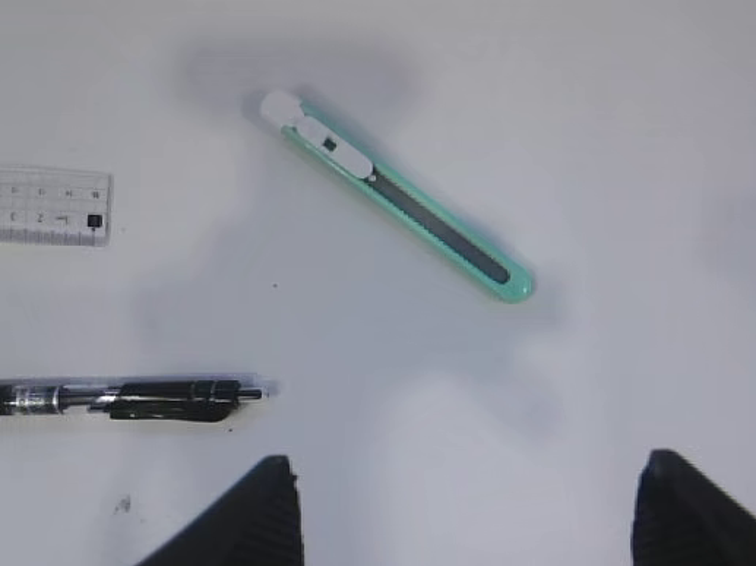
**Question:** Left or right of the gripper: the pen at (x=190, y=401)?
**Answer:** Left.

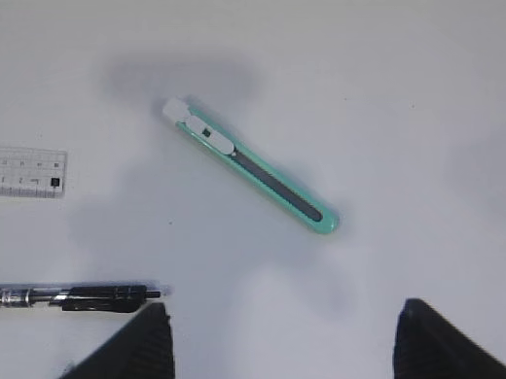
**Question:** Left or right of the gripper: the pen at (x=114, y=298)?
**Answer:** Left.

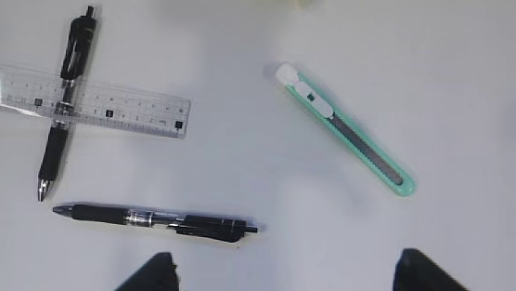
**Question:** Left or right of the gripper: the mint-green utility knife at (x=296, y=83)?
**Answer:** Right.

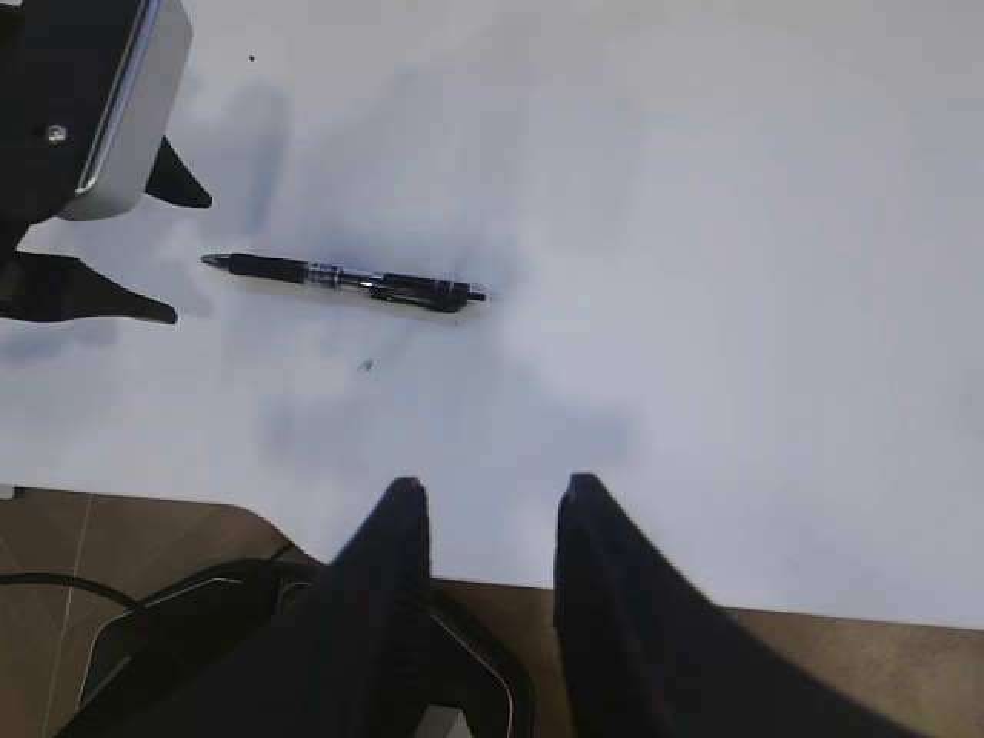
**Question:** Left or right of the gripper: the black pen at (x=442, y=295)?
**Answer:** Left.

